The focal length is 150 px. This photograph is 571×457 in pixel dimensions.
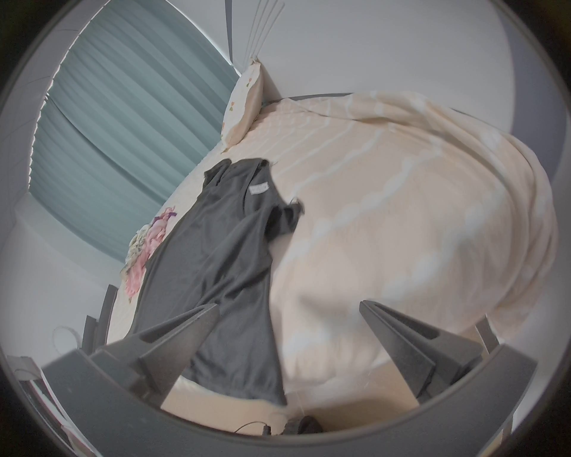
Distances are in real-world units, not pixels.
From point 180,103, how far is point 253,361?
1.830m

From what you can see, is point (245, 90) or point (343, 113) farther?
point (245, 90)

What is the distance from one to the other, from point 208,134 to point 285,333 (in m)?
1.762

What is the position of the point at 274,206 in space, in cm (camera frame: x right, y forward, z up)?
(-1.1, 16.5, 2.4)

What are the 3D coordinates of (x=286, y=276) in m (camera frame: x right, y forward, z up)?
(0.001, 0.137, -0.044)

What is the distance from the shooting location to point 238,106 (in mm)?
521

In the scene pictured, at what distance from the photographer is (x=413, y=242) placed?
0.092 m

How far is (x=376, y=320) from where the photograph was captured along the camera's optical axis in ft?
0.222

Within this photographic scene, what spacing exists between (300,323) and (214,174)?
438mm

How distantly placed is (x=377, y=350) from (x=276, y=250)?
123 millimetres

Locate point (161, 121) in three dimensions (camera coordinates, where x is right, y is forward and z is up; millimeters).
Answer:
(-1190, 1035, 1022)

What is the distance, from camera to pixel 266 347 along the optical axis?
111mm

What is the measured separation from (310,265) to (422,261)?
0.285 ft

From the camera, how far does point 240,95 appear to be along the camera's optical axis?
0.502 meters

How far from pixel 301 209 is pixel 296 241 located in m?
0.039

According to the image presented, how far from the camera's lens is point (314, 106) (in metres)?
0.326

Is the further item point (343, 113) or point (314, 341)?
point (343, 113)

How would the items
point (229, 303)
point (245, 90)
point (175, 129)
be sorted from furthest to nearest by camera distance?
point (175, 129) → point (245, 90) → point (229, 303)

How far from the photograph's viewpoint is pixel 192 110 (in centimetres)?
109.9

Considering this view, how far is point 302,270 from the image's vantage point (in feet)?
0.433

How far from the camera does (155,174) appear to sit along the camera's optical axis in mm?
1332

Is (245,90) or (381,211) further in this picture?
(245,90)

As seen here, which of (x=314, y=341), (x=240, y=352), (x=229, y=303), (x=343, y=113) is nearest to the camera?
(x=314, y=341)
